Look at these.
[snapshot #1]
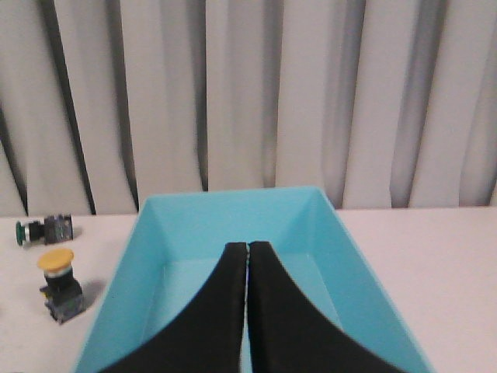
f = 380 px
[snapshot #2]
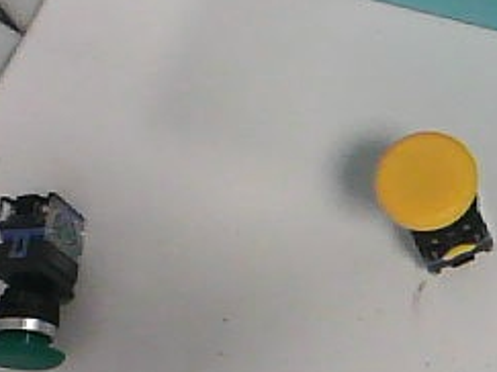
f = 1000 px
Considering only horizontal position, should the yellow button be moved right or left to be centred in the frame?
left
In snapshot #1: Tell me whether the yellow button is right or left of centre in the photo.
left
